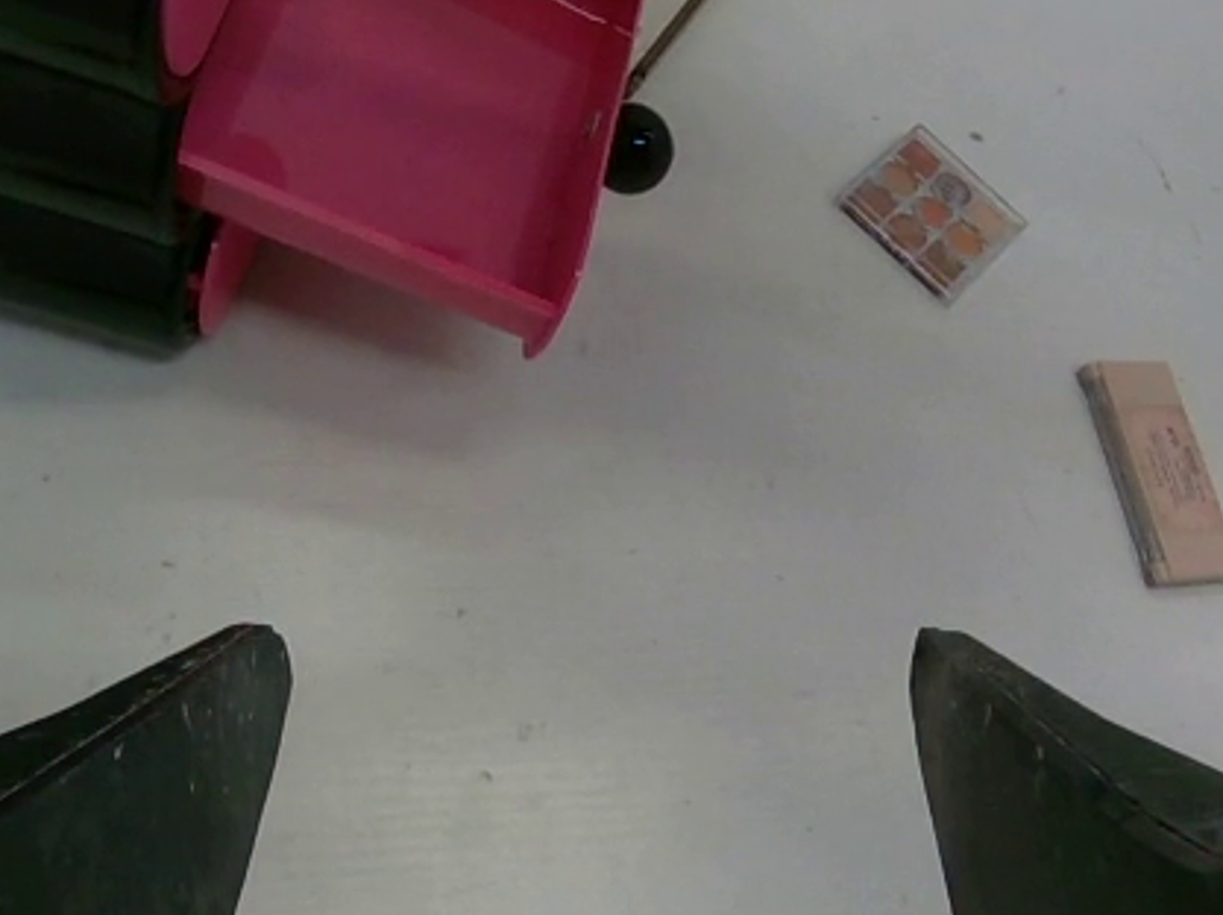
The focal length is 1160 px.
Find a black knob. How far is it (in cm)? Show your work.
Position in the image: (643, 153)
Edges: (634, 194), (651, 111)
Size in pixels = sqrt((651 - 634)**2 + (194 - 111)**2) = 85 px
Real size ~ 2.8 cm
Depth = focal length * real size / size in pixels = 1160 * 2.8 / 85 = 38.2 cm
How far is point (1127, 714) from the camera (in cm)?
45.6
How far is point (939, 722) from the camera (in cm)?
13.5
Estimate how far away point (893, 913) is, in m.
0.394
